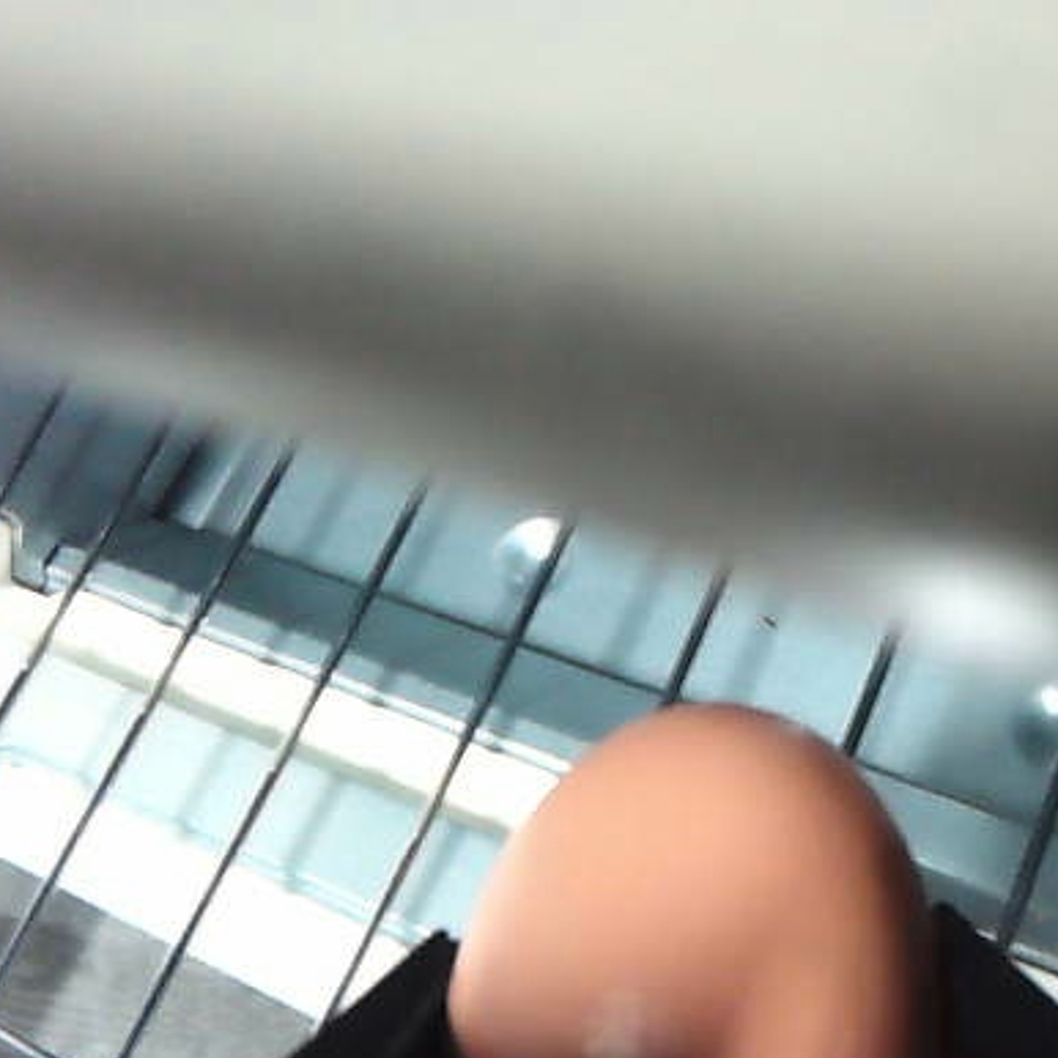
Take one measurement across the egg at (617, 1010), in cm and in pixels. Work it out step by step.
Actual span ≈ 3.6 cm
Opposite edges: (450, 1010), (925, 1010)
Span in the image = 925 - 450 = 475 px
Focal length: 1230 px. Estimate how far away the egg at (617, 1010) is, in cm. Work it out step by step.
Depth = focal length * actual span / span in the image = 1230 * 3.6 / 475 = 9.3 cm
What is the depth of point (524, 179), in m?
0.183
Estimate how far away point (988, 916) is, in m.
0.175
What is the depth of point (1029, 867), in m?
0.177
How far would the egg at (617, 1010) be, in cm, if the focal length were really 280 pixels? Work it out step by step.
Depth = focal length * actual span / span in the image = 280 * 3.6 / 475 = 2.1 cm
